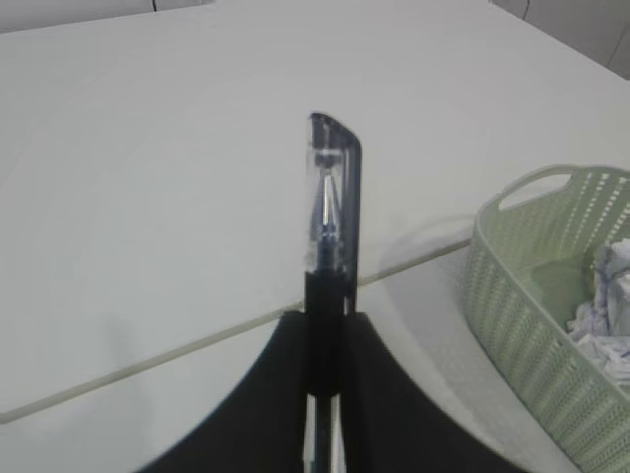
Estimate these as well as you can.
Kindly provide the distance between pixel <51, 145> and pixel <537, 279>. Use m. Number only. 0.466
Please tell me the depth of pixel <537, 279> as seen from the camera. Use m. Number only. 0.387
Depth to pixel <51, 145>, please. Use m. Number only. 0.486
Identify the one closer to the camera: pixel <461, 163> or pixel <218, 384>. pixel <218, 384>
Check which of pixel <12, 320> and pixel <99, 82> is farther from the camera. pixel <99, 82>
